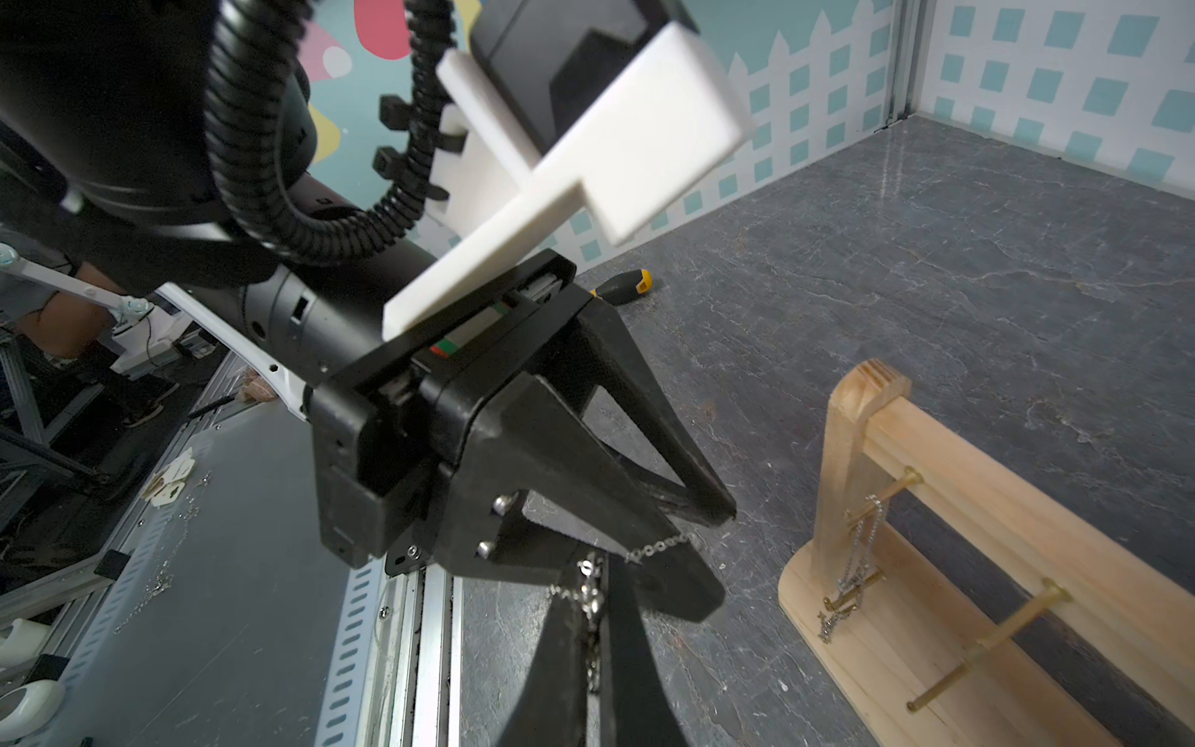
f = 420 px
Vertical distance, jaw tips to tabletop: 23.7 cm
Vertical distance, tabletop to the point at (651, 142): 30.5 cm
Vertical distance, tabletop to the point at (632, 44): 31.8 cm
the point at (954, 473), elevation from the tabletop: 18.7 cm
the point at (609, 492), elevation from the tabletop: 23.7 cm
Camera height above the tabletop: 33.5 cm
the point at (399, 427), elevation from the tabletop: 27.0 cm
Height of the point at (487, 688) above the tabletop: 0.0 cm
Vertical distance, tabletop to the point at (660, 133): 30.6 cm
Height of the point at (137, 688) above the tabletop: 0.0 cm
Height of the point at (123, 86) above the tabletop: 34.4 cm
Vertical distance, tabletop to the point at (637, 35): 31.9 cm
